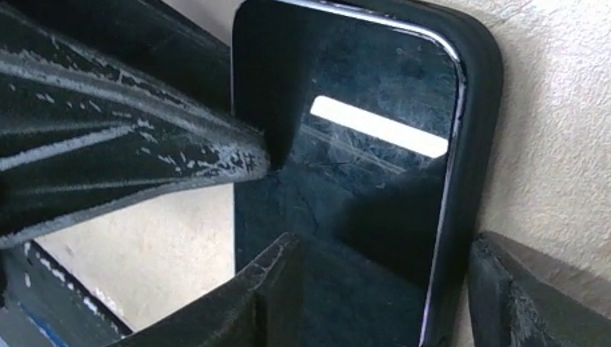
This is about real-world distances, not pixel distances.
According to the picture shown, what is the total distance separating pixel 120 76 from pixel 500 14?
0.282 feet

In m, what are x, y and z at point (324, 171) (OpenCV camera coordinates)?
(0.006, 0.000, 0.154)

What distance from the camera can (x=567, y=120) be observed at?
12.0cm

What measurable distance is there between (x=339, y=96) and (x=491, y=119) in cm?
3.8

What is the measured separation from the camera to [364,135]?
0.463ft

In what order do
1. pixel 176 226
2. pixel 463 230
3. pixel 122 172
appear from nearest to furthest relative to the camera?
pixel 463 230 → pixel 122 172 → pixel 176 226

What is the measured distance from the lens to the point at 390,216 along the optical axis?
5.61 inches

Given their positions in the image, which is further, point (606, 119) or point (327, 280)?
point (327, 280)

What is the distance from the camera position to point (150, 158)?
0.505ft

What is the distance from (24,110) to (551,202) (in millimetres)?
121

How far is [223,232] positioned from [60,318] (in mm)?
211

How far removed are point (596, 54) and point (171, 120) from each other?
0.097 meters

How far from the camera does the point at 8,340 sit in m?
0.482

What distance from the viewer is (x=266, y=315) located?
10.2cm

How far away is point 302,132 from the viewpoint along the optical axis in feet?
0.511

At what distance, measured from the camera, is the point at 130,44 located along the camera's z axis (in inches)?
6.58

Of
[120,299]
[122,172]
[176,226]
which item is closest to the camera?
[122,172]

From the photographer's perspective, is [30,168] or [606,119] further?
[30,168]

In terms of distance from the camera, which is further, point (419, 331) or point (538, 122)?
point (419, 331)

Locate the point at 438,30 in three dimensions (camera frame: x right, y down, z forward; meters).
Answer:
(0.028, -0.030, 0.121)

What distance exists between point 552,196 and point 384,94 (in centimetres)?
4.6

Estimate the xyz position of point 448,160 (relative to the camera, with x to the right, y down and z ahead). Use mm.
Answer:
(32, -3, 126)

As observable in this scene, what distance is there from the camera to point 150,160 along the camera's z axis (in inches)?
6.08
